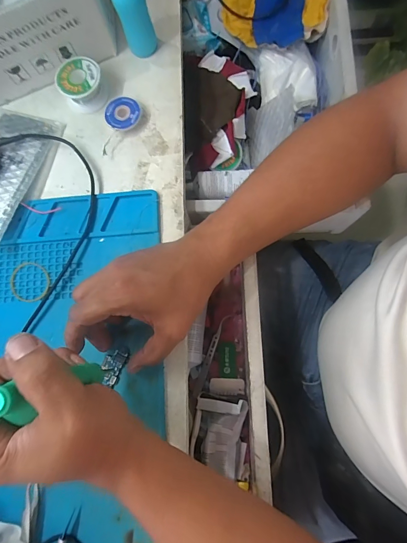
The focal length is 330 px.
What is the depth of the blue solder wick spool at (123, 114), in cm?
39.1
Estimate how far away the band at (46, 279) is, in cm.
36.1
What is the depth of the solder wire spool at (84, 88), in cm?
39.0
